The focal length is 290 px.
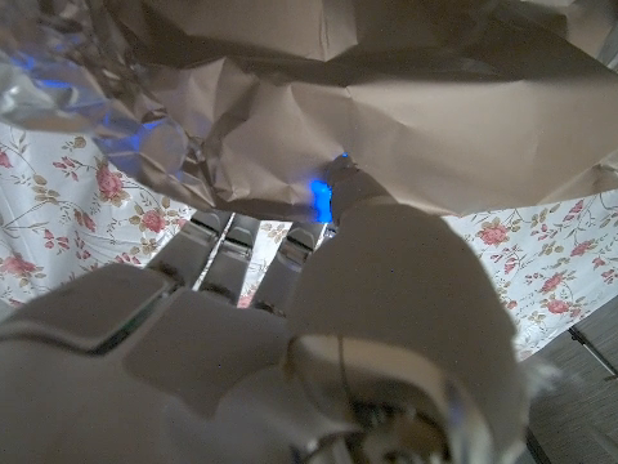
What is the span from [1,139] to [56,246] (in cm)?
25.1

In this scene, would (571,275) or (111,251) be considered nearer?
(111,251)

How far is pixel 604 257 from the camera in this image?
0.842m

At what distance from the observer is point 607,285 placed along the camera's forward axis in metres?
0.903

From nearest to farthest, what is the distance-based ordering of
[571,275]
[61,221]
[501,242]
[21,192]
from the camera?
[21,192], [61,221], [501,242], [571,275]

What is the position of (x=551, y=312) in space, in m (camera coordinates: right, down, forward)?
(0.774, 0.241, 0.971)

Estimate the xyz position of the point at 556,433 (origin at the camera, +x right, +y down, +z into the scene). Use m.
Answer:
(1.399, 1.061, 1.699)

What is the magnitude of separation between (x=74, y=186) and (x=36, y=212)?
109 mm

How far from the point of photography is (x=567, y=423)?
1.673m

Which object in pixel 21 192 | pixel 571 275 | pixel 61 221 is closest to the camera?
pixel 21 192

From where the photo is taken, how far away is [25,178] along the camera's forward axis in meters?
0.508

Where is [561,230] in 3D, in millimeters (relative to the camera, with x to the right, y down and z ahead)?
(636, -3, 773)

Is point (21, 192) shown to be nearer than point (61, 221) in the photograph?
Yes

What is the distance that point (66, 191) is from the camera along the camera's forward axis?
0.545 m

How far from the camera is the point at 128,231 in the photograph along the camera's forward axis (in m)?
0.584

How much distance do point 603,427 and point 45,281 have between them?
8.130 ft

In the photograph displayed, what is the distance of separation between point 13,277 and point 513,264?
128.5cm

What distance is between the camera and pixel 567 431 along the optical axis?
1667 millimetres

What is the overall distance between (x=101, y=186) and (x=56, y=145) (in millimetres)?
92

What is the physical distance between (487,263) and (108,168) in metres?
0.915

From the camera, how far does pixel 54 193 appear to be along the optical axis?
544 mm

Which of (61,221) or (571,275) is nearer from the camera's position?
(61,221)

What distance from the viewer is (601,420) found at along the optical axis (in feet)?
5.148
